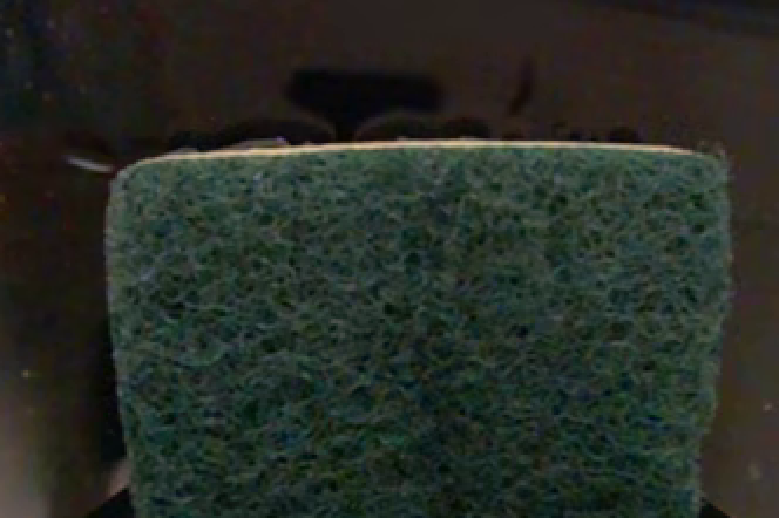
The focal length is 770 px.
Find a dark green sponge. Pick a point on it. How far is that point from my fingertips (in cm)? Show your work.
Where the fingertips would meet: pixel (399, 510), depth ~ 9.5 cm
Dark green sponge: pixel (416, 312), depth ~ 6.7 cm
Forward = object depth - fingertip depth = 6.7 - 9.5 = -2.8 cm
Right of the fingertips ~ 0.2 cm
Down from the fingertips ~ -2.7 cm
Distance = sqrt(forward**2 + right**2 + down**2) = sqrt((-2.8)**2 + 0.2**2 + (-2.7)**2) = 3.9 cm
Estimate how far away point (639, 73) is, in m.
0.101
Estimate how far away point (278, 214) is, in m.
0.065
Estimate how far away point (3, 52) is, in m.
0.091
